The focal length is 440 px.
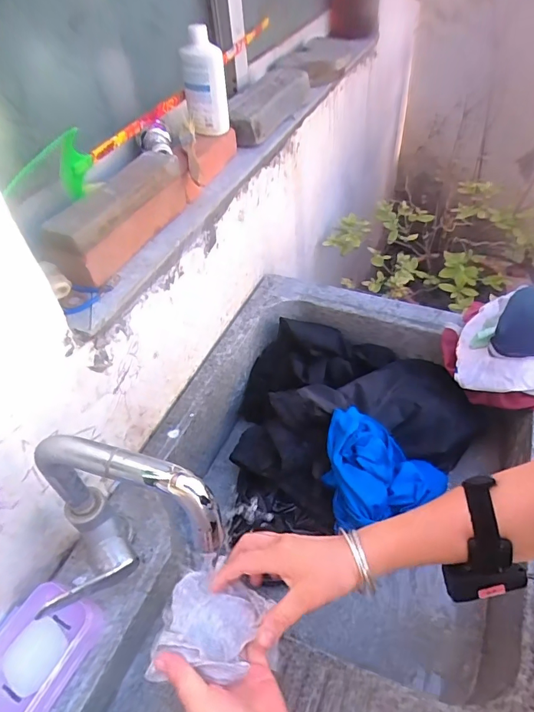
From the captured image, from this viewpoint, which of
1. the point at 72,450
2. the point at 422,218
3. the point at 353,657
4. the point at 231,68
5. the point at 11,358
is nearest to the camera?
the point at 72,450

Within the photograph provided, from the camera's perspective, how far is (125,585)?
0.50 metres

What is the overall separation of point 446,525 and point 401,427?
33.0 cm

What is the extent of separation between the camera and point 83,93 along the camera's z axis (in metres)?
0.58

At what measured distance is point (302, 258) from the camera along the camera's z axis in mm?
1016

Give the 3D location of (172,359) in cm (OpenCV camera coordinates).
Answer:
(-13.9, 0.5, 64.4)

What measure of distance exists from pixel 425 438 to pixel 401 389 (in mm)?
87

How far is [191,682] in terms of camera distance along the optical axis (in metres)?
0.35

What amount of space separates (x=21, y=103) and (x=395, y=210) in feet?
3.08

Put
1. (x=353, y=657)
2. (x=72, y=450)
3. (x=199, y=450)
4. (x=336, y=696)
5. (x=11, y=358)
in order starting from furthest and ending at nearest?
(x=199, y=450), (x=353, y=657), (x=336, y=696), (x=11, y=358), (x=72, y=450)

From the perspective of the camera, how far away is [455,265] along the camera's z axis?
107.1 centimetres

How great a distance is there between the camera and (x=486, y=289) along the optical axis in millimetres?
1127

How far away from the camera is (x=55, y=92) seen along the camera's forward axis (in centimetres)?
53.7

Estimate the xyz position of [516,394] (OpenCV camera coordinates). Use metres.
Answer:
(0.357, 0.054, 0.623)

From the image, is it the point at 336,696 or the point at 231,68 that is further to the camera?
the point at 231,68

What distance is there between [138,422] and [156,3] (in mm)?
614

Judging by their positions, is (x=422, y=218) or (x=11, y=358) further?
(x=422, y=218)

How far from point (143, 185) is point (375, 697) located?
608 mm

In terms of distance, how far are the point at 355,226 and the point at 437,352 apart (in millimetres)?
491

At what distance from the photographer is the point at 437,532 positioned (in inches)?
15.30

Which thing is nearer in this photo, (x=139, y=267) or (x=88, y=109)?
(x=139, y=267)

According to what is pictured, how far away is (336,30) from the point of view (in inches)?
55.34

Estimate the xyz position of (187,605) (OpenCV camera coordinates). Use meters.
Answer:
(-0.076, 0.240, 0.418)
